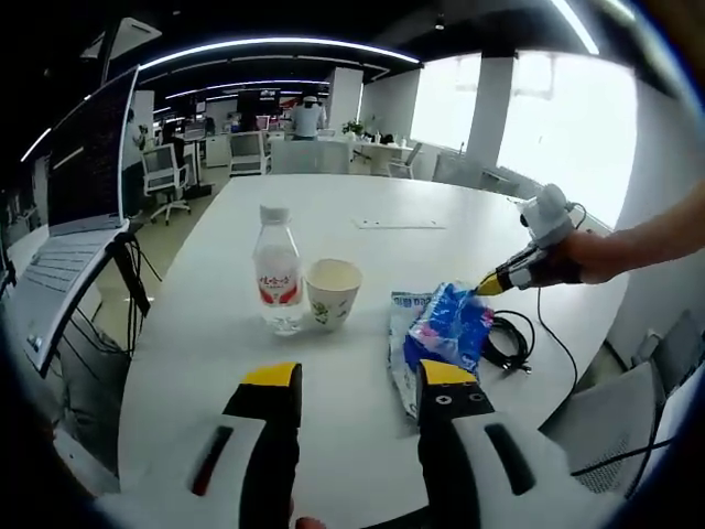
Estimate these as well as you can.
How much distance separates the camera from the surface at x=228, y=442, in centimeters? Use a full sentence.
The surface at x=228, y=442 sits 4.6 centimeters from the camera.
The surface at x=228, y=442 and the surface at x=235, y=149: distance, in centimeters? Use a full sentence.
distance from the surface at x=228, y=442 to the surface at x=235, y=149 is roughly 290.6 centimeters
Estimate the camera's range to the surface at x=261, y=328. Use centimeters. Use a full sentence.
The camera sees the surface at x=261, y=328 at a depth of 29.6 centimeters.
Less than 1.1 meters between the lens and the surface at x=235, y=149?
No
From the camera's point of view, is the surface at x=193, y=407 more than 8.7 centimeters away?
Yes
